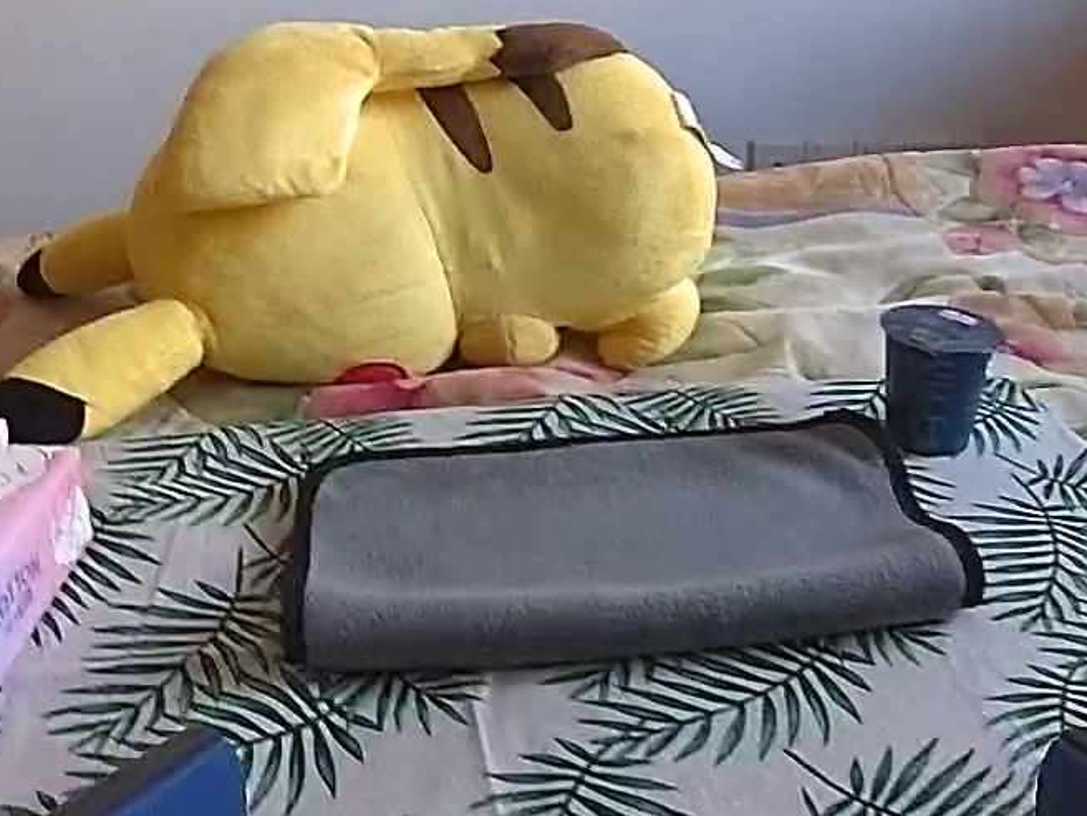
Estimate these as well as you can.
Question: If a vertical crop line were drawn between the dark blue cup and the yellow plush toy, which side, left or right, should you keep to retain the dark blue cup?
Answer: right

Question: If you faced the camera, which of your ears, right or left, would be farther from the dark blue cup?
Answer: right

